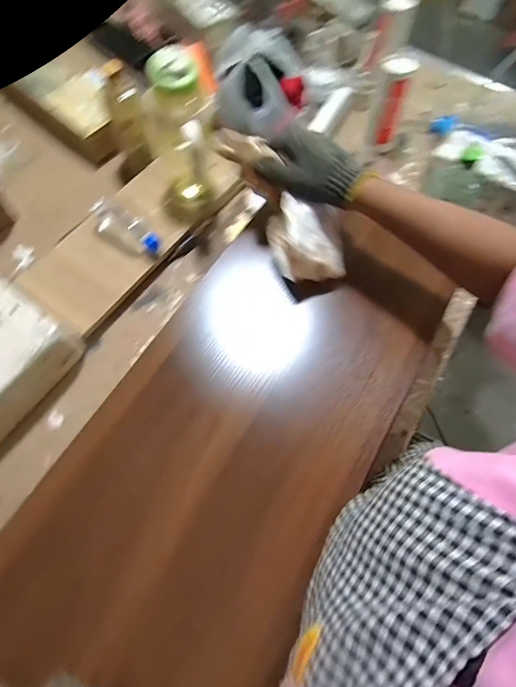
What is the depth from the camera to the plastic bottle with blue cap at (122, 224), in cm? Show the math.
Opposite edges: (90, 210), (161, 248)
Real size across the line of sight ≈ 15.3 cm
Size in the image = √((161 − 90)² + (248 − 210)²) = 81 px
Focal length ≈ 370 px
Distance from the camera = focal length × real size / size in the image = 370 × 15.3 / 81 = 69.9 cm
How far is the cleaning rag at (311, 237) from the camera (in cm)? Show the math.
Opposite edges: (290, 194), (290, 281)
Real size across the line of sight ≈ 11.9 cm
Size in the image = 281 − 194 = 87 px
Distance from the camera = focal length × real size / size in the image = 370 × 11.9 / 87 = 50.6 cm
